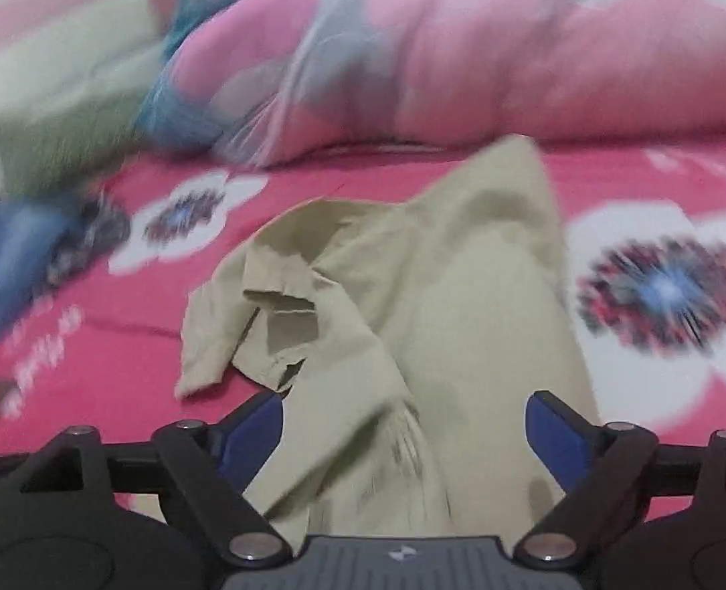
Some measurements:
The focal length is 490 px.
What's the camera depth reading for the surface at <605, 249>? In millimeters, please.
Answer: roughly 372 millimetres
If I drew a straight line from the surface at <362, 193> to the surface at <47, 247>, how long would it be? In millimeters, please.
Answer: roughly 489 millimetres
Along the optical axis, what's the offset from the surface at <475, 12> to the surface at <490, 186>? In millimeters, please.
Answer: roughly -130 millimetres
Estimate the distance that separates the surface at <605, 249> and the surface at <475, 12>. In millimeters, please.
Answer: roughly 280 millimetres
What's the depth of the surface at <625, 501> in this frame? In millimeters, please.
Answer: roughly 66 millimetres
